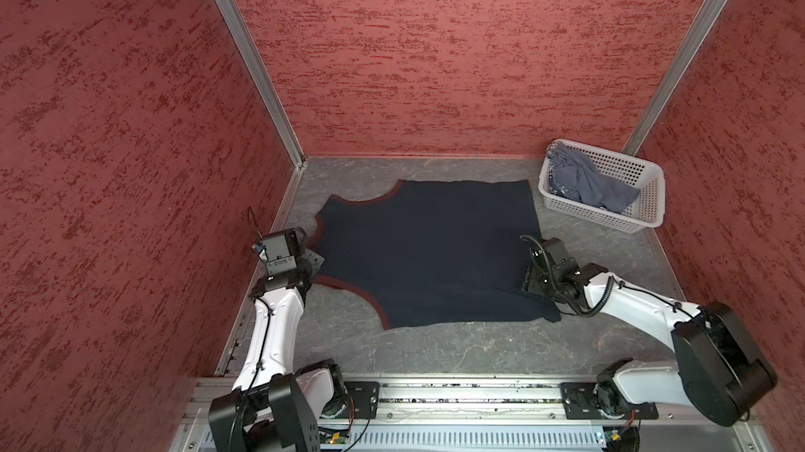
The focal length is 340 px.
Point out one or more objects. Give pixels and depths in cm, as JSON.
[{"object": "grey blue tank top", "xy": [571, 174], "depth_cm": 103.7}, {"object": "white plastic laundry basket", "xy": [603, 186], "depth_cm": 109.3}]
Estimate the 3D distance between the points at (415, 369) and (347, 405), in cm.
16.1
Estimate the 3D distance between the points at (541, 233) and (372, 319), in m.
0.55
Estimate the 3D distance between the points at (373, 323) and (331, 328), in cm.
10.4
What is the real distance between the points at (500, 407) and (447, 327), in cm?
20.9
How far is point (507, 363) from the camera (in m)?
0.81
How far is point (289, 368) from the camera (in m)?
0.45
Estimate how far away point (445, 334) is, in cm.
84.8
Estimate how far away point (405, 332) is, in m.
0.85
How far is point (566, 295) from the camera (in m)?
0.65
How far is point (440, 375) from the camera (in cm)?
79.9
